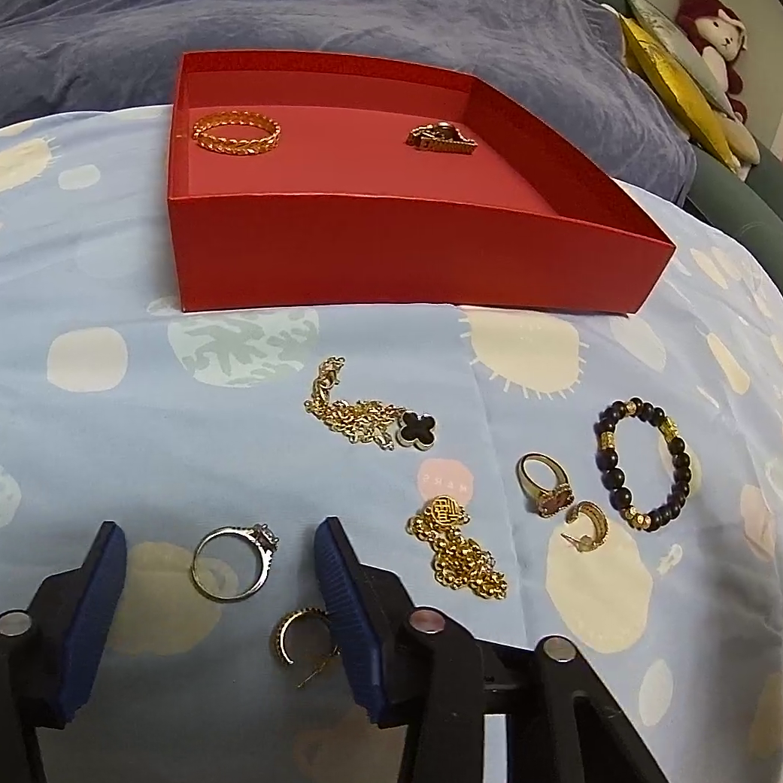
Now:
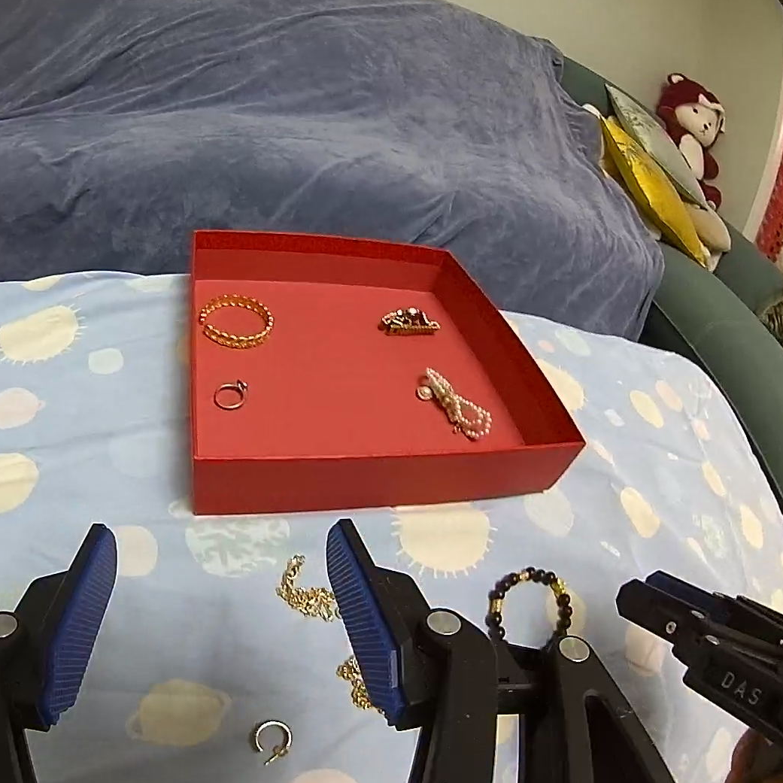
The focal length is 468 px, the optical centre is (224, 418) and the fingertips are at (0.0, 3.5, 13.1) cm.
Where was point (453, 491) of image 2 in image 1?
[527, 293]
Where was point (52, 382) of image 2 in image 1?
[14, 205]
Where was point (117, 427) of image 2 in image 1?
[87, 229]
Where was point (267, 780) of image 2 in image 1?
[302, 715]
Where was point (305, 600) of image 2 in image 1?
[349, 418]
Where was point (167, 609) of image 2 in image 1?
[142, 435]
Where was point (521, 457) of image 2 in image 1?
[609, 245]
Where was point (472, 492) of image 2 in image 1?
[549, 298]
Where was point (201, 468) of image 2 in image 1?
[184, 215]
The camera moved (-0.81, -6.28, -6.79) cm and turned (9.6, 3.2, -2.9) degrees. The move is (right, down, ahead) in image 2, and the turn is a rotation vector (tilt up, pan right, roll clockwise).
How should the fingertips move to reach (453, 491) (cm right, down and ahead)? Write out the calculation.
Same point in image 1: (527, 293)
Lens distortion: too large to triangulate
Estimated depth ≈ 24.5 cm
Right of the camera ≈ 13.3 cm
Down from the camera ≈ 4.2 cm
Offset = (right, down, depth) - fingertips = (13.3, 4.2, 24.5) - (0.0, 3.5, 13.1) = (13.3, 0.7, 11.4) cm
Would the fingertips close on that exact spot? no
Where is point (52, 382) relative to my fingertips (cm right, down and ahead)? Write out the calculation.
Same point in image 1: (14, 205)
Lens distortion: too large to triangulate
Estimated depth ≈ 30.1 cm
Right of the camera ≈ -11.6 cm
Down from the camera ≈ -2.4 cm
Offset = (right, down, depth) - fingertips = (-11.6, -2.4, 30.1) - (0.0, 3.5, 13.1) = (-11.6, -5.9, 17.0) cm
Would the fingertips close on that exact spot? no
